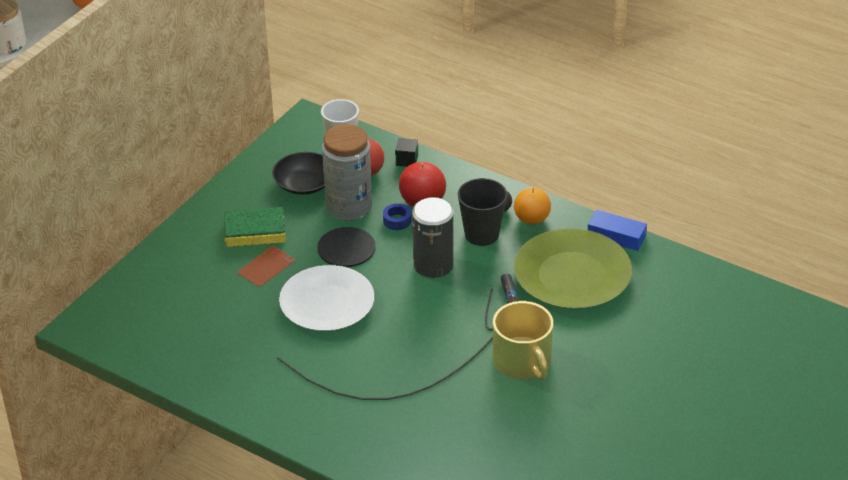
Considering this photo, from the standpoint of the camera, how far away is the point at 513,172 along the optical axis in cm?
418.0

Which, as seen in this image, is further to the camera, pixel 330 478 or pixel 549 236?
pixel 549 236

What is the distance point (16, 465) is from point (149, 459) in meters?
0.268

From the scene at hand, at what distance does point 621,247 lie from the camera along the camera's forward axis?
2.985 meters

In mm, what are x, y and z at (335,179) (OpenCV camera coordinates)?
(-147, -100, 3011)

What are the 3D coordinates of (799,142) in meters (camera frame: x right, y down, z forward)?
(0.878, -0.228, 4.251)

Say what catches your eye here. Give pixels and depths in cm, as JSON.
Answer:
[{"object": "jar", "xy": [347, 172], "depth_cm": 299.6}]

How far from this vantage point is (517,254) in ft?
9.761

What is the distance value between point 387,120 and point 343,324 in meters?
1.529

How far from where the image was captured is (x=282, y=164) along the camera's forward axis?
315.6cm

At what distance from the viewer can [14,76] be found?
8.955ft

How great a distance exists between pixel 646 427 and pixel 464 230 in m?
0.504

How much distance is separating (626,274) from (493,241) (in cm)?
23.4

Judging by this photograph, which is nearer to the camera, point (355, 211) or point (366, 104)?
point (355, 211)

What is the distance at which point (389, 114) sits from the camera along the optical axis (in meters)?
4.350

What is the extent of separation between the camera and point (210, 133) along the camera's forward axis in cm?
325.8

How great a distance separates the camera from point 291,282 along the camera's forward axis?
2.936 m

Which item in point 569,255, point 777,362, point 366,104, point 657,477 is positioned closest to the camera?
point 657,477
